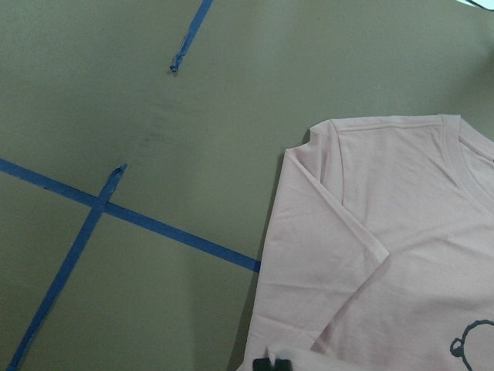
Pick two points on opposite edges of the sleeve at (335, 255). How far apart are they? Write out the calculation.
Physical size ≈ 11.1 cm
Endpoints: (264, 241), (379, 265)
Size in pixels = √((379 − 264)² + (265 − 241)²) = 117 px
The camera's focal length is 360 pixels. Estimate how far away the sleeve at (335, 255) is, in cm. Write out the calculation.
Distance from the camera = focal length × physical size ÷ size in pixels = 360 × 11.1 ÷ 117 = 34.2 cm
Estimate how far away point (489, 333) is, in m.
0.33
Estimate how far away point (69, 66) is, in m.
0.35
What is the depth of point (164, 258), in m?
0.31
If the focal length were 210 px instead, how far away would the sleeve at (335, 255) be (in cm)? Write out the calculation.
Distance from the camera = focal length × physical size ÷ size in pixels = 210 × 11.1 ÷ 117 = 19.9 cm
